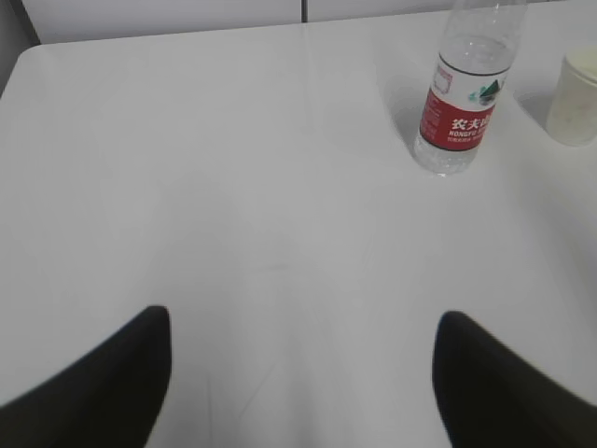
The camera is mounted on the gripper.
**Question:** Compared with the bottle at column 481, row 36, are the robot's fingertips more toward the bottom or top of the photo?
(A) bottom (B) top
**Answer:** A

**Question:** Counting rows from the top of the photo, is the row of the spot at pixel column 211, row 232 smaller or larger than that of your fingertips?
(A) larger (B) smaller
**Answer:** B

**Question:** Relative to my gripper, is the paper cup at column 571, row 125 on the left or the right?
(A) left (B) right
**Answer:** B

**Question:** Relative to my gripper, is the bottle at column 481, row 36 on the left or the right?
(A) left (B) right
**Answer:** B

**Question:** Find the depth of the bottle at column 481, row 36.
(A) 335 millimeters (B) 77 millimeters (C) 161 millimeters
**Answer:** A

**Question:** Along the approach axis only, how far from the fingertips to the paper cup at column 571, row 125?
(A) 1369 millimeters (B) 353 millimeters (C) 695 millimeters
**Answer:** B

